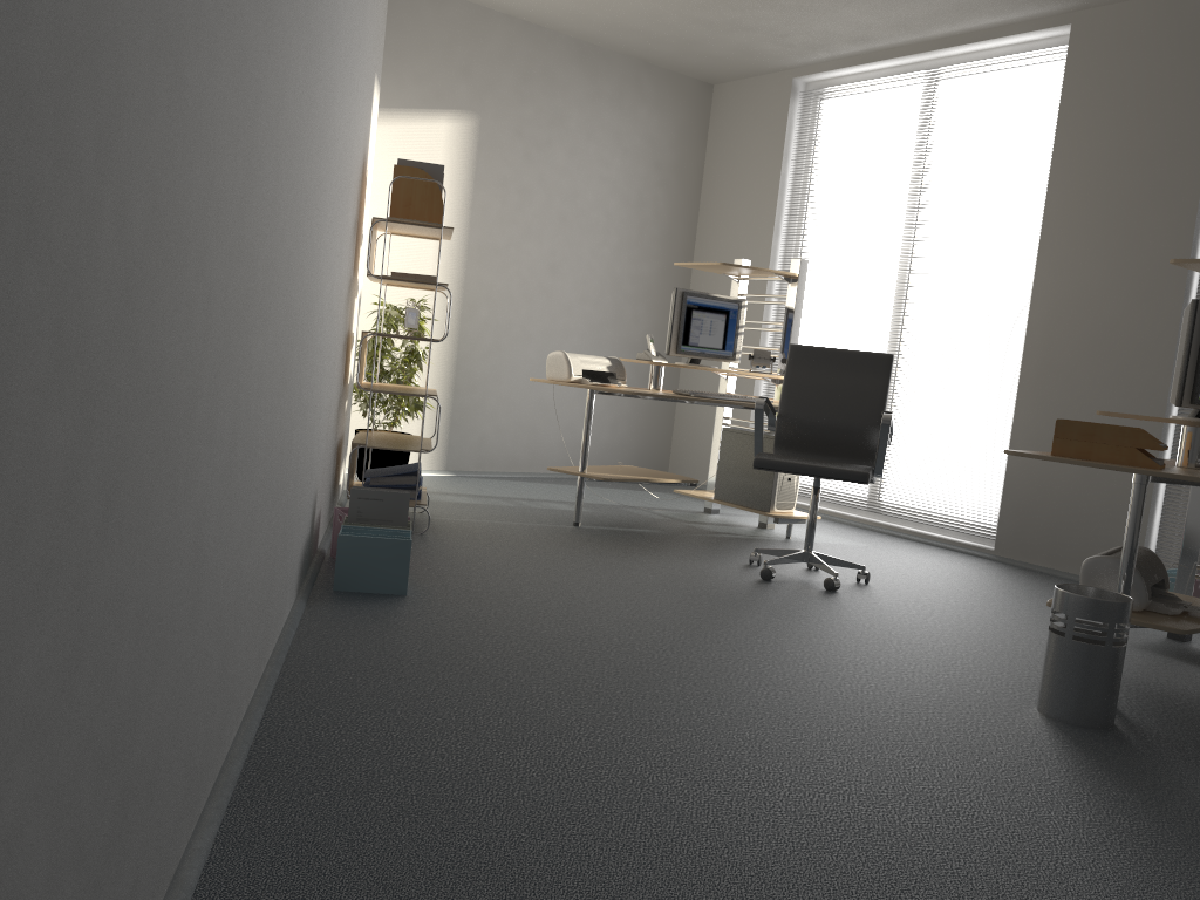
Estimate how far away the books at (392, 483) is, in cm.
493.0
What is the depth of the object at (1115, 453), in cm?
329.7
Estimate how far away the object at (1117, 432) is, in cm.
329.2
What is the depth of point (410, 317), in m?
4.827
